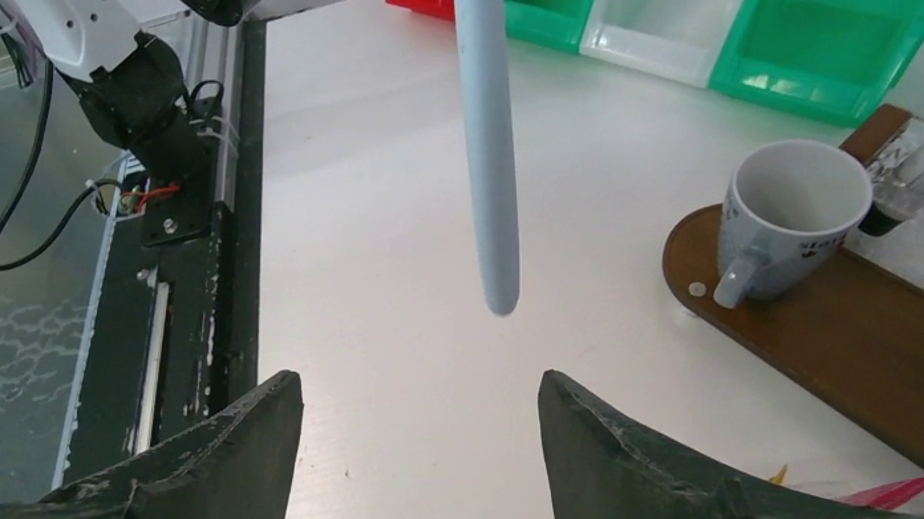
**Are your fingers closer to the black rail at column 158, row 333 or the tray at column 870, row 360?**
the tray

